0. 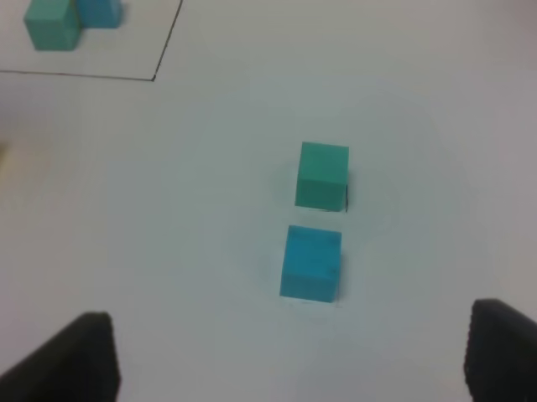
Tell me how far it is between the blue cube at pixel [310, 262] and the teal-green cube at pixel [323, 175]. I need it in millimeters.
Straight line: 75 millimetres.

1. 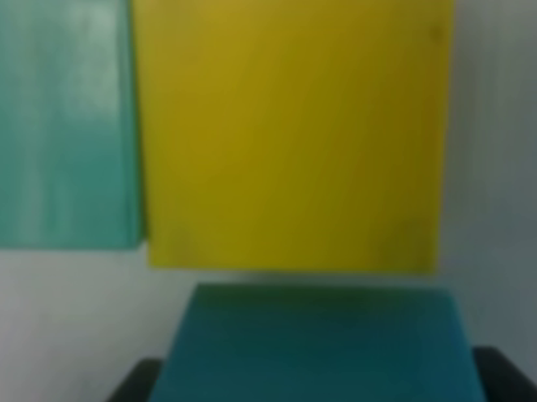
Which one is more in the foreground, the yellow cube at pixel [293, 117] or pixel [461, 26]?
The closer one is the yellow cube at pixel [293, 117].

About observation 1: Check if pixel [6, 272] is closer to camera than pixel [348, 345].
no

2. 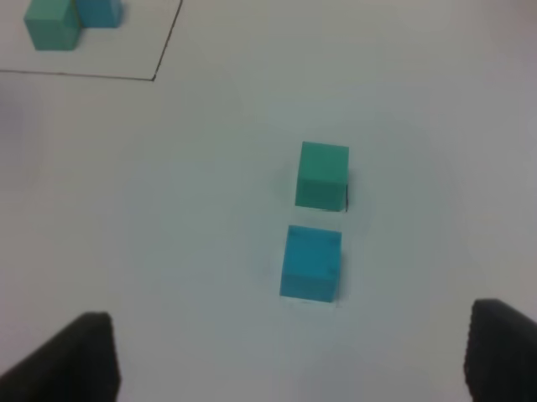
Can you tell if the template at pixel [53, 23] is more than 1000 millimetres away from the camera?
no

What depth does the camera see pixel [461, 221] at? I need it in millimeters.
Roughly 420 millimetres from the viewpoint.

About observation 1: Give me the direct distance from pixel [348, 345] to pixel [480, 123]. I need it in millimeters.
Around 50 millimetres.

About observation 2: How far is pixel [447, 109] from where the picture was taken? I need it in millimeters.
The camera is 502 millimetres from pixel [447, 109].

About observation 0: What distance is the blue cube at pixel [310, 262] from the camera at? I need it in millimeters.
362 millimetres or so.

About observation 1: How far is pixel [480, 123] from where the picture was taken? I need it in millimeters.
140 millimetres or so.

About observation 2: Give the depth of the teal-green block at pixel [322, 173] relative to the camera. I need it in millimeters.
The depth is 399 millimetres.

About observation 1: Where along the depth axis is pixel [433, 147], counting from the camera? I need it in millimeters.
100 millimetres.

